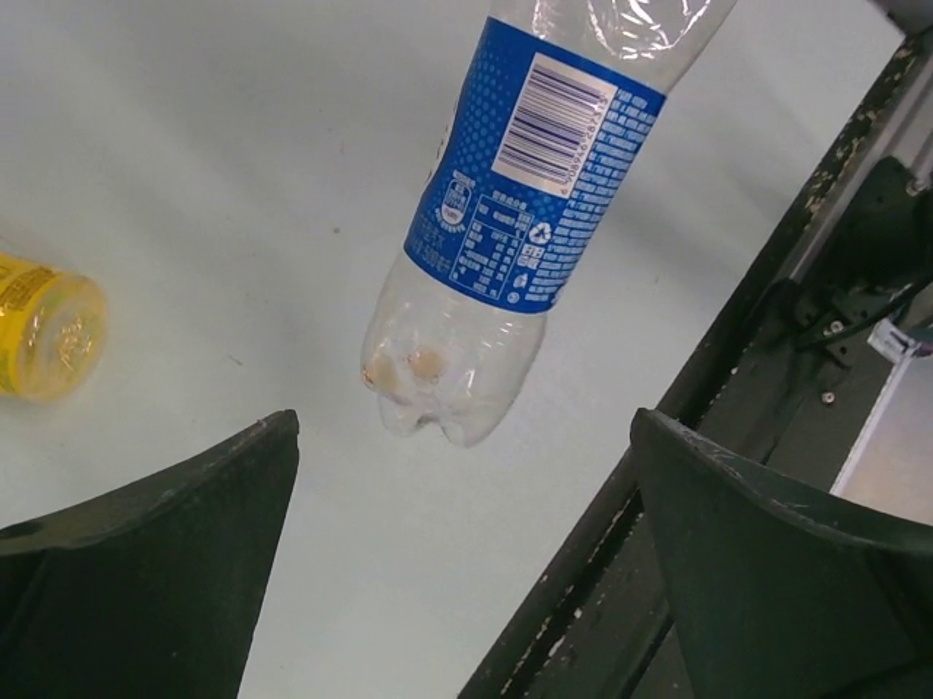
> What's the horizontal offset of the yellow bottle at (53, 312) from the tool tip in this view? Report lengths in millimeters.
Left: 199mm
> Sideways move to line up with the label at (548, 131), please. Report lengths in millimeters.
Right: 24mm
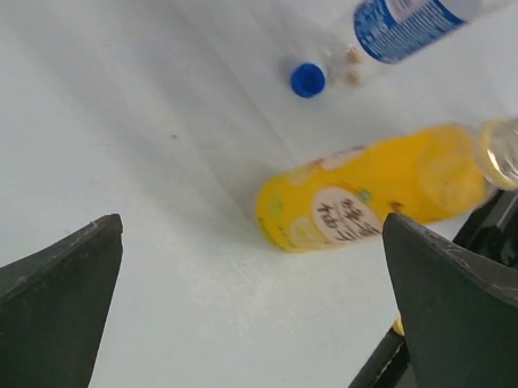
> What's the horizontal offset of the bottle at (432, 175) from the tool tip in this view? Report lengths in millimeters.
Right: 86mm
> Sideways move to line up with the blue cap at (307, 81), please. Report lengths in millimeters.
Right: 48mm
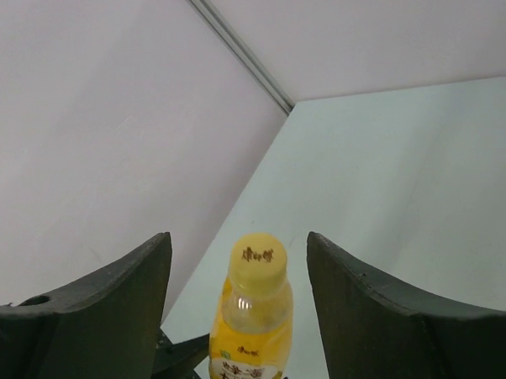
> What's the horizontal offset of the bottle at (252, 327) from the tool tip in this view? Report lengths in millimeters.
Right: 8mm
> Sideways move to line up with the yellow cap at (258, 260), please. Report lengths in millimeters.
Right: 10mm
